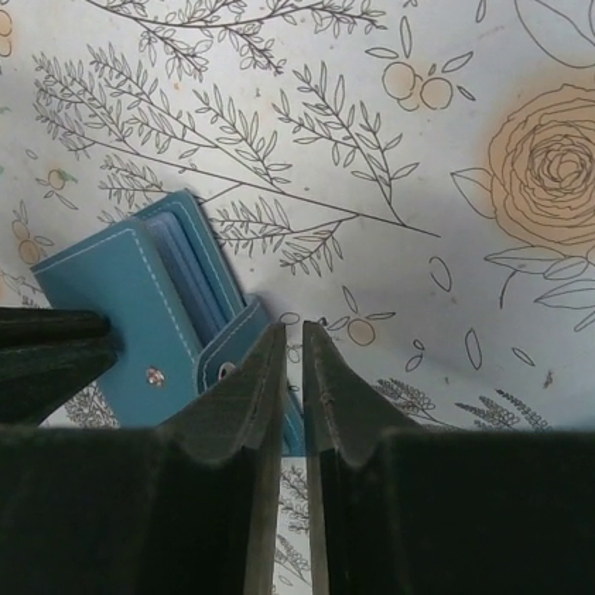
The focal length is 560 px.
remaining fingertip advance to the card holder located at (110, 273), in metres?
0.036 metres.
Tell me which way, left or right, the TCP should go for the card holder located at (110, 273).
Left.
